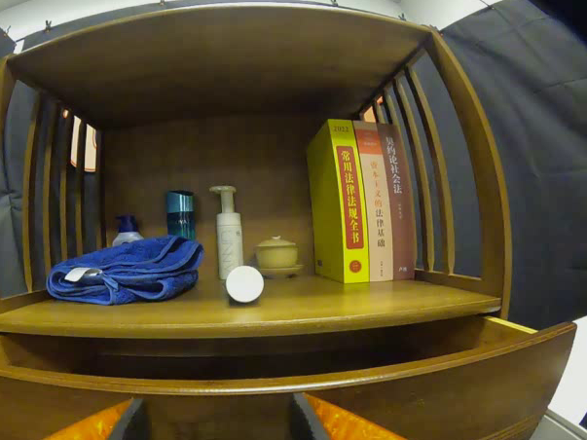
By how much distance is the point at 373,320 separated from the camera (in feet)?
0.928

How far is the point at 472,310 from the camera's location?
0.291 meters

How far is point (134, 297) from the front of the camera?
0.357 metres

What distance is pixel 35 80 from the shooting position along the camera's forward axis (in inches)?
14.14

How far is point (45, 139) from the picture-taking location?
44.4 cm

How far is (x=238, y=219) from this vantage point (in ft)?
2.240

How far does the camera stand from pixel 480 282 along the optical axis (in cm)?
33.0
